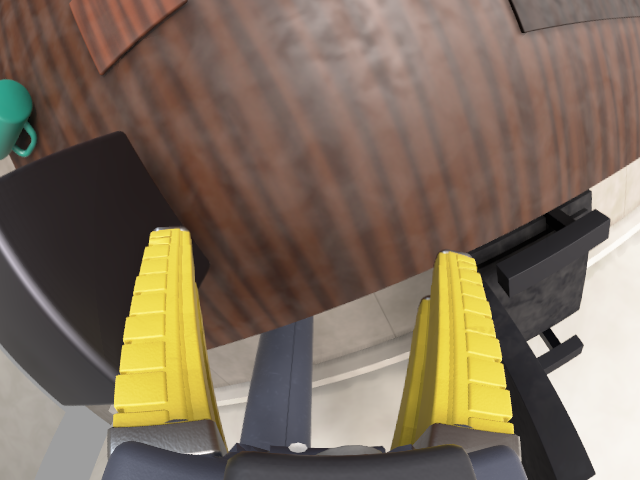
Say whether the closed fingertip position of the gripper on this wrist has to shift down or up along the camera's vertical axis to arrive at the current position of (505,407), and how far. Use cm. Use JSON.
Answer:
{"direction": "down", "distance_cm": 2.7}

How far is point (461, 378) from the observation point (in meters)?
0.067

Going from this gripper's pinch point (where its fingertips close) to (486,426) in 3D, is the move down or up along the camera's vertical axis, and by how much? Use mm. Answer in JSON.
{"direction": "down", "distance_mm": 28}

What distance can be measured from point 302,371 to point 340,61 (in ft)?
2.005

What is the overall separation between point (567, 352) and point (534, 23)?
1024 mm

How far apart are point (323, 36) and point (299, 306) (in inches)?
13.42

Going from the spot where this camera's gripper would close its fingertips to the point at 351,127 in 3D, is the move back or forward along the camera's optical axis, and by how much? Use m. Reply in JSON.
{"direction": "forward", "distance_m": 0.140}

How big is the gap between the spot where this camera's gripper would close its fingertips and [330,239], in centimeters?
20.5

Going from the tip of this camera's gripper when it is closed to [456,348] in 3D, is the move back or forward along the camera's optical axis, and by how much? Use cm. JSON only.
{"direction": "back", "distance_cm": 6.8}

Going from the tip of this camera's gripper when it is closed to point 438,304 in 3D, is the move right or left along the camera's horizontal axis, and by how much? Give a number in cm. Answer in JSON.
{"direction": "right", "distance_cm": 4.8}

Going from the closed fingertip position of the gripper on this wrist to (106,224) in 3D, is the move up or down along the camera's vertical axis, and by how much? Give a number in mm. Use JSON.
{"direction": "up", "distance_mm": 28}

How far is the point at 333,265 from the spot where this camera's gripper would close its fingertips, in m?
0.223

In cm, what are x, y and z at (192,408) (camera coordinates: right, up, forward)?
(-2.9, -3.8, 5.3)

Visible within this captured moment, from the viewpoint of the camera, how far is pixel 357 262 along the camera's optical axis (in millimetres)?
366

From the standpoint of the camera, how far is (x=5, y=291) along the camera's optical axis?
92 millimetres

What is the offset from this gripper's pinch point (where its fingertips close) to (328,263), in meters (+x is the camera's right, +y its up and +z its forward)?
(0.014, -0.012, 0.220)

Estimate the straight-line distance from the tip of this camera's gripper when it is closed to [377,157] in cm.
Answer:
20.0

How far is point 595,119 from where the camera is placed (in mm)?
255

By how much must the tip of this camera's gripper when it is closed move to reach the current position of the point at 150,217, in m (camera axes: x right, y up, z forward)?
(-0.133, 0.036, 0.059)

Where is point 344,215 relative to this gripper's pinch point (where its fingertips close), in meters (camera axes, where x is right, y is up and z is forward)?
(0.032, 0.046, 0.189)
